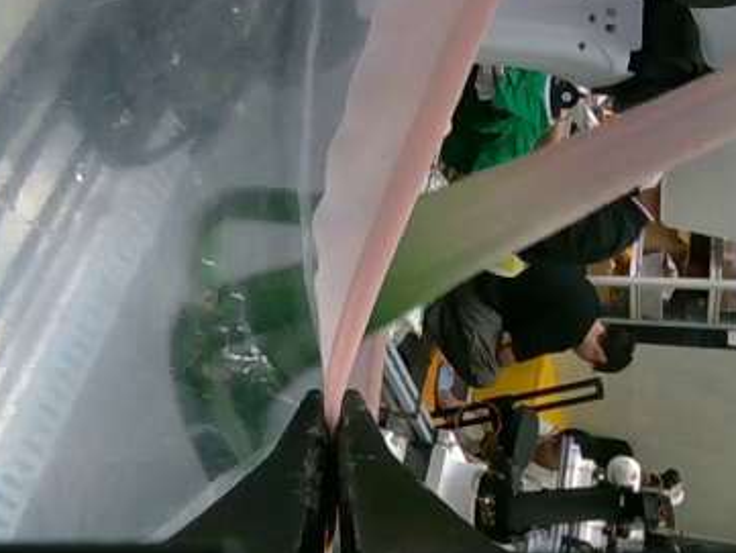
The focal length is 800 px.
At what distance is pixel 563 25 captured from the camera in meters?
0.511

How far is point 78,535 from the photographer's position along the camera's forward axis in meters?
0.487

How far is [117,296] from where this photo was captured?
1.689 ft

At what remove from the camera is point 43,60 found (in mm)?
446

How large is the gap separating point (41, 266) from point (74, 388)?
81 millimetres

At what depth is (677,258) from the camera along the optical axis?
4378 millimetres

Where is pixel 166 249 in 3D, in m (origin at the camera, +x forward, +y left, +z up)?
(0.560, 0.145, 0.020)

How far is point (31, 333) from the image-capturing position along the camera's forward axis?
447mm

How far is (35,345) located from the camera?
449 millimetres

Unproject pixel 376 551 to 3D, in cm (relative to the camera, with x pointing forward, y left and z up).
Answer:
(7.6, -0.1, -2.7)

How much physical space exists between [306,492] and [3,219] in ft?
1.274

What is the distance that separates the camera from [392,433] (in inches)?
40.65

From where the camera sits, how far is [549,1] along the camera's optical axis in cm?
51.5

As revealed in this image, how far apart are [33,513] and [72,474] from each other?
0.118ft

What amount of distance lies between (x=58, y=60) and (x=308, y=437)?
0.408m

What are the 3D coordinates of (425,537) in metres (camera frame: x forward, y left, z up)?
(0.082, -0.006, -0.027)

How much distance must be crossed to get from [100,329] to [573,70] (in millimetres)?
347
